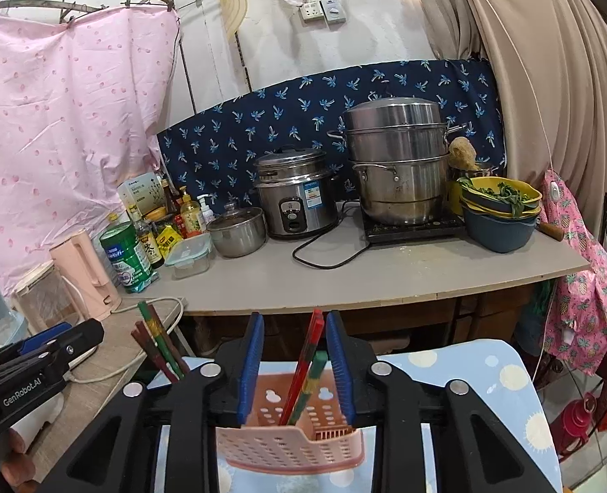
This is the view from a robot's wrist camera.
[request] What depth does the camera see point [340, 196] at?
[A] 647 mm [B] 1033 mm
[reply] [B] 1033 mm
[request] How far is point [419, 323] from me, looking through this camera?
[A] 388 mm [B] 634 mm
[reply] [B] 634 mm
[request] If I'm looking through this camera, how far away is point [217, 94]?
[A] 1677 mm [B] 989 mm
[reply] [B] 989 mm
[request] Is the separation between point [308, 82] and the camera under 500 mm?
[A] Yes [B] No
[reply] [B] No
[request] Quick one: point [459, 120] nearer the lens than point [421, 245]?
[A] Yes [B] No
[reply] [B] No
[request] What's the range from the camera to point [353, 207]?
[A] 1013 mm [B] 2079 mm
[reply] [A] 1013 mm
